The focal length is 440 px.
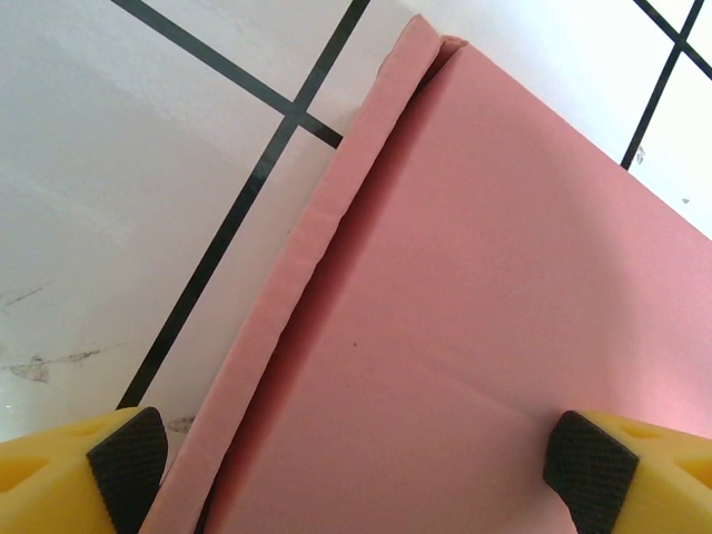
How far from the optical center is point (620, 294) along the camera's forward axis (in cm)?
11.9

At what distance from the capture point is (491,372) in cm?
10.4

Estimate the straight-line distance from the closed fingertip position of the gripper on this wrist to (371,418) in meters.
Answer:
0.004

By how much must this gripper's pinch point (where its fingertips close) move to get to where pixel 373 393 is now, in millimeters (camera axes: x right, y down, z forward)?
(3, -7, 2)

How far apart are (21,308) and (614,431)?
0.121 m

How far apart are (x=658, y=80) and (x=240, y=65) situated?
0.140 meters

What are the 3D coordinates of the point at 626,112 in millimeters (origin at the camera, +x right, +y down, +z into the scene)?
(91, -52, 146)

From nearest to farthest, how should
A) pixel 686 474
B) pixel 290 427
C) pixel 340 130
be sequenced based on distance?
pixel 686 474, pixel 290 427, pixel 340 130

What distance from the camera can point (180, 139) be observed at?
10.3 cm

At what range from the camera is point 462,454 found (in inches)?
4.00

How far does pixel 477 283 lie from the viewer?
0.104m

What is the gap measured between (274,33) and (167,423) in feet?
0.322

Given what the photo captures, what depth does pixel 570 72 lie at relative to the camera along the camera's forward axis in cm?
13.8

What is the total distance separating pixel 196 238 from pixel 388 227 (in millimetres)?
46

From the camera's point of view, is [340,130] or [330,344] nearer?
[330,344]

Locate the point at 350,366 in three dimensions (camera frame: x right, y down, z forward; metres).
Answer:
(-0.001, 0.021, 0.095)

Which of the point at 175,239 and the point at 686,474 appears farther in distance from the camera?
the point at 175,239

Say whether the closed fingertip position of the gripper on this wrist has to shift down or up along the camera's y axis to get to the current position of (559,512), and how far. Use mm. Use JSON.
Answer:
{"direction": "down", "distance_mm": 25}

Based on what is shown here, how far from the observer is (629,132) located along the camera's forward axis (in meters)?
0.146

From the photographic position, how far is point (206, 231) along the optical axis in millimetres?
105

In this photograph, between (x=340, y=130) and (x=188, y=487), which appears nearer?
(x=188, y=487)

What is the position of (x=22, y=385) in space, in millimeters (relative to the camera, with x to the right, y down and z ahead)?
(-72, 25, 94)

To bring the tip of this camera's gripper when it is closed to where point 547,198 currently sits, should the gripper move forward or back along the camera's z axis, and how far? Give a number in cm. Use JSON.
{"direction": "forward", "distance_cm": 1.9}

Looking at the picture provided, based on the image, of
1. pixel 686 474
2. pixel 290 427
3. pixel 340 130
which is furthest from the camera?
pixel 340 130

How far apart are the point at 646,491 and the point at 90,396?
109mm

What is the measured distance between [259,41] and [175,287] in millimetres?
63

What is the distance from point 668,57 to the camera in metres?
0.151
